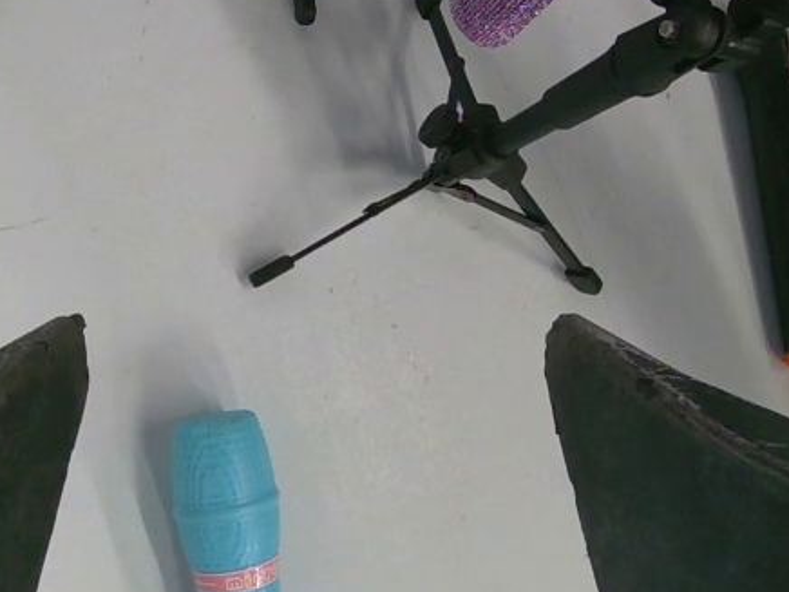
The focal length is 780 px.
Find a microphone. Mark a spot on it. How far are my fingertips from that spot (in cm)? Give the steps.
Where the fingertips would meet: pixel (315, 336), depth ≈ 14.9 cm
Microphone: pixel (225, 475), depth ≈ 31.7 cm
Ahead = object depth - fingertip depth = 31.7 - 14.9 = 16.8 cm
Right of the fingertips ≈ -3.9 cm
Down from the fingertips ≈ 7.8 cm
Total distance = √(ahead² + right² + down²) = √(16.8² + (-3.9)² + 7.8²) = 18.9 cm
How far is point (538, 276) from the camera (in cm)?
43.5
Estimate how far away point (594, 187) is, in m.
0.460
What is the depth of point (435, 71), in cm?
43.8
